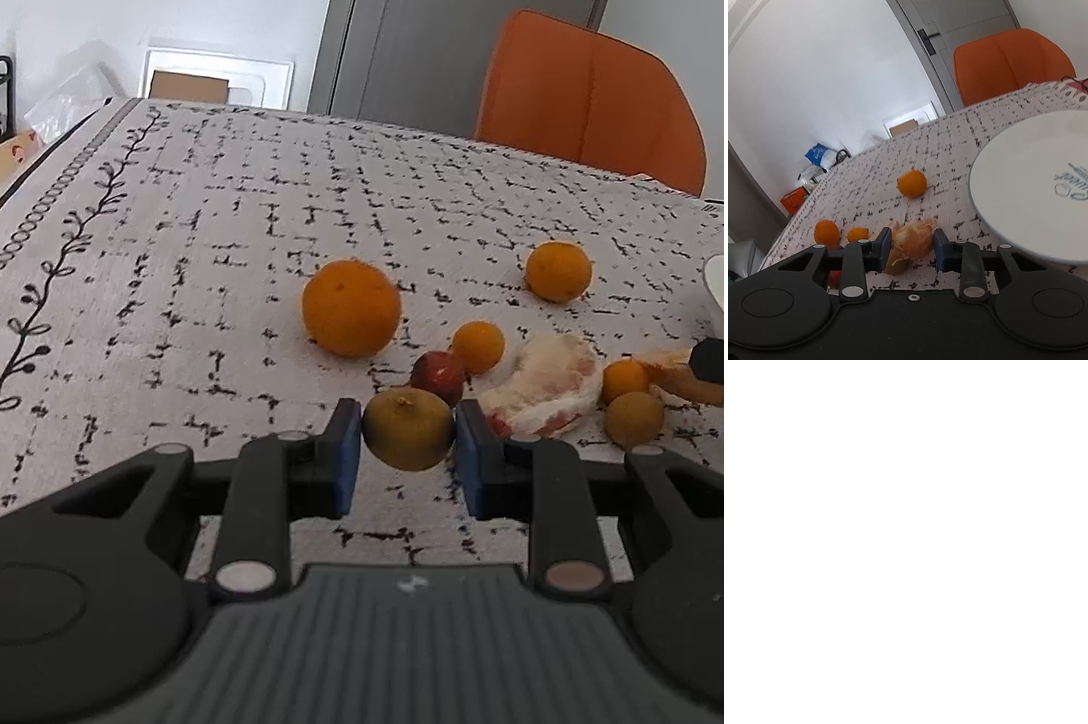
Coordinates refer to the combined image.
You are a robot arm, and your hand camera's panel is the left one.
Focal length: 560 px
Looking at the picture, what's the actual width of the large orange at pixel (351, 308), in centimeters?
4.2 centimetres

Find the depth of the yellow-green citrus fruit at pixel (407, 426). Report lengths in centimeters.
12.8 centimetres

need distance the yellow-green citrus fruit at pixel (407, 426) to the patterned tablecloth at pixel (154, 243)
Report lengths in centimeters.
19.9 centimetres

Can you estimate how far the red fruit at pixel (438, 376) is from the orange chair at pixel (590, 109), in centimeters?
79.0 centimetres

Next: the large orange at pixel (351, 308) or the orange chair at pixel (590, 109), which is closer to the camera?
the large orange

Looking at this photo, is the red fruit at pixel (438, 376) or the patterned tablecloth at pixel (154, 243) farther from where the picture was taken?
the patterned tablecloth

